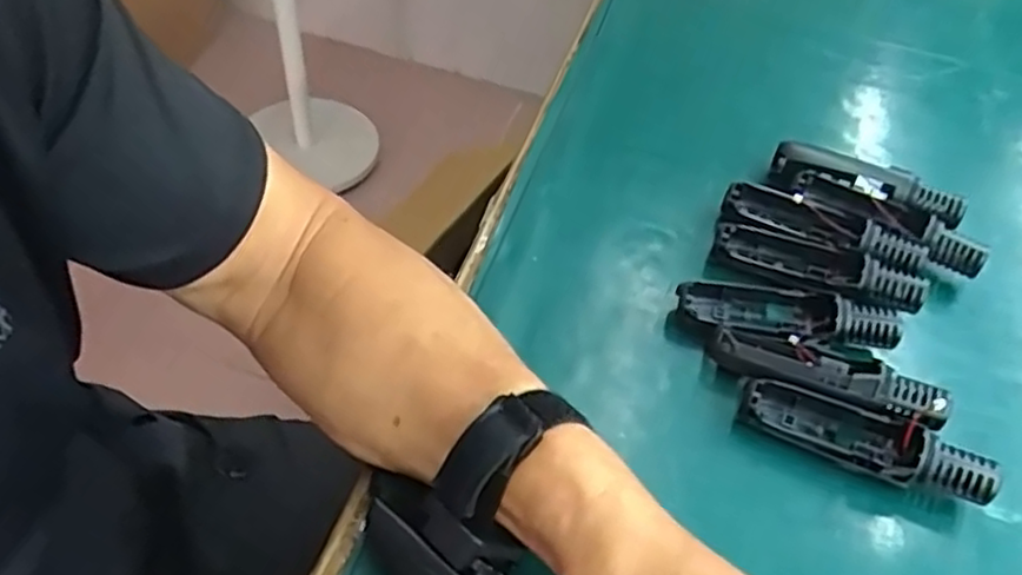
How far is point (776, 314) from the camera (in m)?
0.435
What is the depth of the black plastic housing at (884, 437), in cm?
40.0
